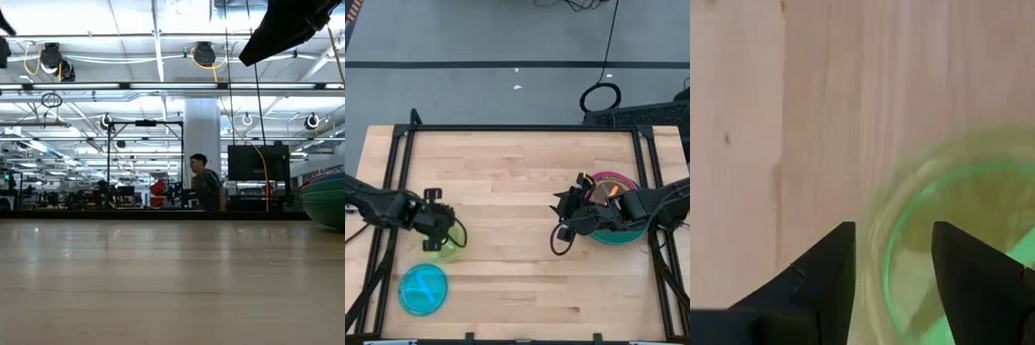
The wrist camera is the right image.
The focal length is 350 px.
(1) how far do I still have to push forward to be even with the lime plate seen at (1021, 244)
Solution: 0.054 metres
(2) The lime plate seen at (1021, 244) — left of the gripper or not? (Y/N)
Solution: N
